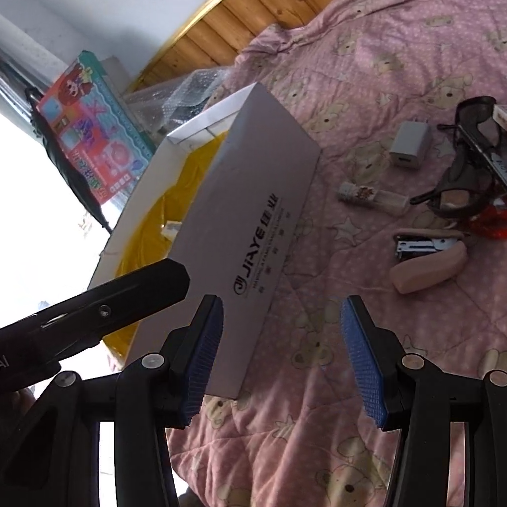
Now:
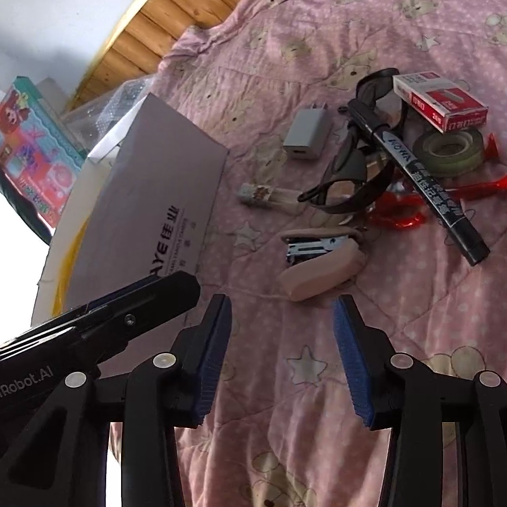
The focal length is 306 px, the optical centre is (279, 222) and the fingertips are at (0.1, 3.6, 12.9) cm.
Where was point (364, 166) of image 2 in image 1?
[476, 180]
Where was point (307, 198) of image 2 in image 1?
[420, 202]
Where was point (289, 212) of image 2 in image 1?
[391, 213]
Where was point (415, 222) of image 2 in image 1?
out of view
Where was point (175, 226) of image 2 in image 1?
[273, 214]
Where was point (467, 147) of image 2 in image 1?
out of view
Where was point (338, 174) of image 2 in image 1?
[455, 183]
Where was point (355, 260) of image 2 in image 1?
[462, 260]
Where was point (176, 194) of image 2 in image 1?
[276, 184]
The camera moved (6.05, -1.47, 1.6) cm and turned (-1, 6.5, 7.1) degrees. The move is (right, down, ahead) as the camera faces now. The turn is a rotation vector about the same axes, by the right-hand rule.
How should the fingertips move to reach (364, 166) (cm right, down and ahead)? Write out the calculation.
In image 1: (476, 180)
Lens distortion: too large to triangulate
Depth ≈ 17.7 cm
Right of the camera ≈ 5.1 cm
Down from the camera ≈ -3.4 cm
From the fingertips = (right, down, depth) - fingertips = (5.1, -3.4, 17.7) - (0.1, 3.6, 12.9) = (5.0, -7.0, 4.8) cm
Between the fingers? no
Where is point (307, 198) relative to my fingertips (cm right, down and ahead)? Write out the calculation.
In image 1: (420, 202)
Lens distortion: too large to triangulate
Depth ≈ 21.3 cm
Right of the camera = (x - centre x) * depth / focal length = (307 - 279) * 21.3 / 306 = 1.9 cm
Down from the camera = (y - centre y) * depth / focal length = (198 - 222) * 21.3 / 306 = -1.7 cm
From the fingertips = (right, down, depth) - fingertips = (1.9, -1.7, 21.3) - (0.1, 3.6, 12.9) = (1.8, -5.3, 8.4) cm
Between the fingers? no
